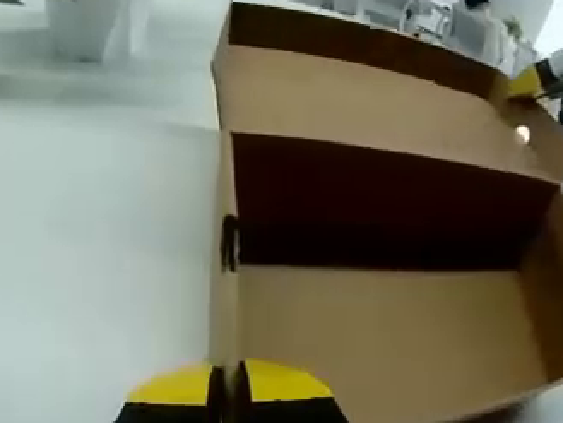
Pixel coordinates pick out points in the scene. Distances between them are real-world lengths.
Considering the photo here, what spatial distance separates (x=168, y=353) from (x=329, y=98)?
0.203 meters

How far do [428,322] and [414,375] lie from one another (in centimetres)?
4.3

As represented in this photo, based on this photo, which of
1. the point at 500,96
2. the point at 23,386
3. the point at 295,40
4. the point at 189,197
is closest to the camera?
the point at 23,386

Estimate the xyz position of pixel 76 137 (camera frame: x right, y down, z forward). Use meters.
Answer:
(-0.182, -0.067, 0.282)

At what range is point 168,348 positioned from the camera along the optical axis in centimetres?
19.0

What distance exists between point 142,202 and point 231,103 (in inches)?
3.97

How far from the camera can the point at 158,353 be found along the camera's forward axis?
0.186 metres

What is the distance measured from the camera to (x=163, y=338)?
0.633 feet

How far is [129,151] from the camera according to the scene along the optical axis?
29.0cm

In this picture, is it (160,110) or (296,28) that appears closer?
(296,28)

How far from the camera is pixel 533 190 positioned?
236mm

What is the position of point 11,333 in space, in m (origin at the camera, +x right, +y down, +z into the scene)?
(-0.153, 0.073, 0.158)

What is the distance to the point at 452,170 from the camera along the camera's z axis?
21.9 cm

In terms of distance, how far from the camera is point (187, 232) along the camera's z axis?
25.1 cm

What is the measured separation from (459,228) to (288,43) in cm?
21.1

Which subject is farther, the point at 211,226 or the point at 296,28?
the point at 296,28

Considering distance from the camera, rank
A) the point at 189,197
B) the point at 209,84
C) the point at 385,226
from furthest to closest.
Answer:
the point at 209,84 > the point at 189,197 > the point at 385,226

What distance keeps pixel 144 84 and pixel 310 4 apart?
9.596 feet

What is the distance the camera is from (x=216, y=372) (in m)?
0.102

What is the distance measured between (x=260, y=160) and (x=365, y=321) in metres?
0.121

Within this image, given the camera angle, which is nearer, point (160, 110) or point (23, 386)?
point (23, 386)

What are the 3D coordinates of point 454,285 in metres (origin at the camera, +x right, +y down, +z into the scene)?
(0.138, 0.057, 0.259)

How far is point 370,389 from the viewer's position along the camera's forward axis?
0.191m
